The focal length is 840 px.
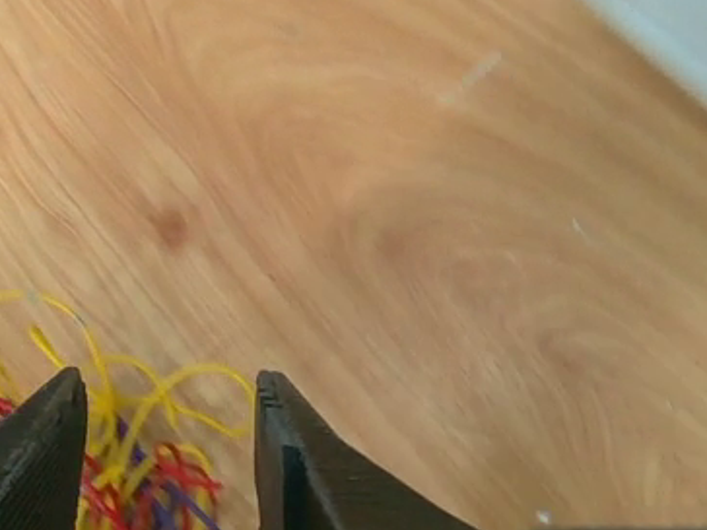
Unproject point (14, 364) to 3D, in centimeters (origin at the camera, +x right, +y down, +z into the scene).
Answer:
(-12.2, 3.6, 28.5)

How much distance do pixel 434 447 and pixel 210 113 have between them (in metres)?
0.132

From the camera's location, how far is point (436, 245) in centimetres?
24.7

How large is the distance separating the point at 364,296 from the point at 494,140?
0.057m

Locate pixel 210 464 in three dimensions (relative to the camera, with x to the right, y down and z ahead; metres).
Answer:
(-0.044, 0.062, 0.253)

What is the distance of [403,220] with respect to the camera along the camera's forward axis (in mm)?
251

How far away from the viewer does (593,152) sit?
0.239 metres

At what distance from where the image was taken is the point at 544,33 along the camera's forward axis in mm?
251

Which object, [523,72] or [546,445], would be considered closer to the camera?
[546,445]

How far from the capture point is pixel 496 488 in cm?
22.7

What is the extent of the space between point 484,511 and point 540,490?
1.5cm

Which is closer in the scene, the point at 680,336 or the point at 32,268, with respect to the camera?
the point at 680,336

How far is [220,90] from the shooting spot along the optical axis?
28.2 centimetres

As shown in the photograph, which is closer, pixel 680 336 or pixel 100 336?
pixel 680 336

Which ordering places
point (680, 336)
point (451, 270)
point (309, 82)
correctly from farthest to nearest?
point (309, 82) > point (451, 270) > point (680, 336)

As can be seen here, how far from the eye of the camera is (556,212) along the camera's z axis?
23.8 cm

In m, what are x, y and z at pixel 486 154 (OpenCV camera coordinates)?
(0.036, -0.031, 0.248)

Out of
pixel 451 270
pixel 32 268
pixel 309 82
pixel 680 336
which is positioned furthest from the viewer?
pixel 32 268

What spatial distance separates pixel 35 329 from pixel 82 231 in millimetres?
39

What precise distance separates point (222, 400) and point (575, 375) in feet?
0.335

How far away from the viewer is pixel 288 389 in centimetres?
13.5

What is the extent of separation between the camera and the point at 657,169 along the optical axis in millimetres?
233

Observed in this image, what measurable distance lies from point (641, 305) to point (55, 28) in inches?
9.11
